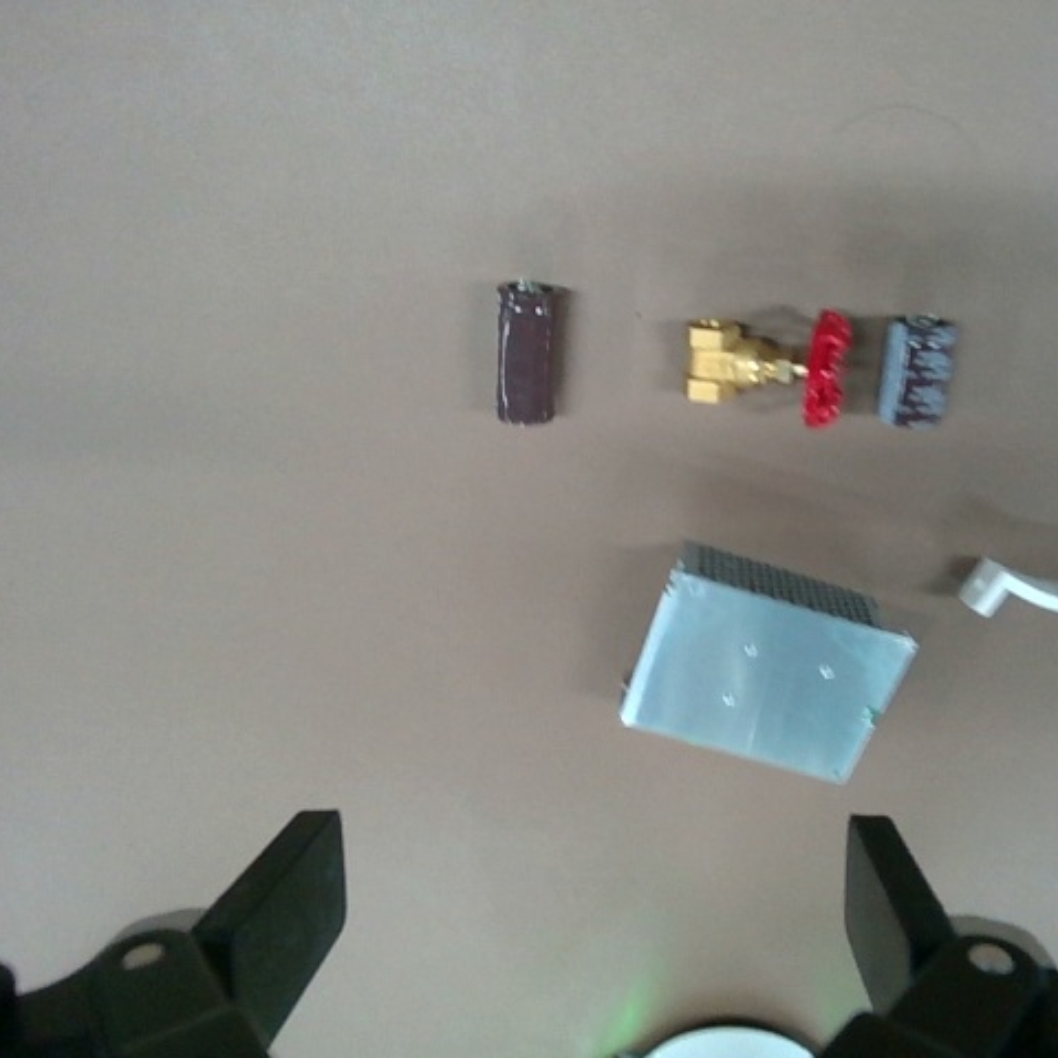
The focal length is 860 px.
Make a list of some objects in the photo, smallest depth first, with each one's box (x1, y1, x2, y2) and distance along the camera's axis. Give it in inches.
1. black cylindrical capacitor: [496, 280, 562, 425], 15.1 in
2. brass valve: [685, 320, 807, 403], 15.3 in
3. silver metal box: [622, 542, 917, 782], 17.3 in

